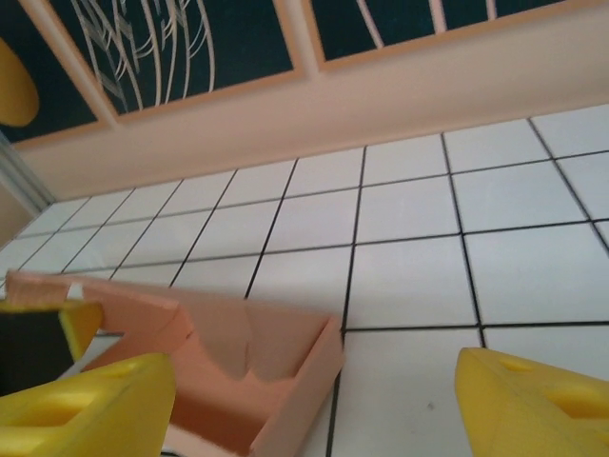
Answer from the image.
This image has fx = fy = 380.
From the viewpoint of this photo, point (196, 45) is 50.8 cm away.
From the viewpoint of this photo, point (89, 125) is 62.7 cm away.
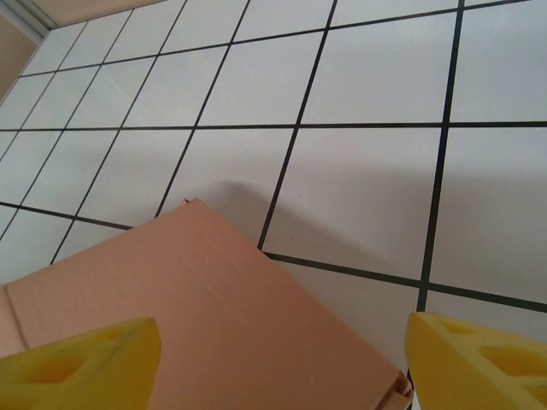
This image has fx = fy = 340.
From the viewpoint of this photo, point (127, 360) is 7.7 cm away.
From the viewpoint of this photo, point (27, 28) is 57.4 cm away.
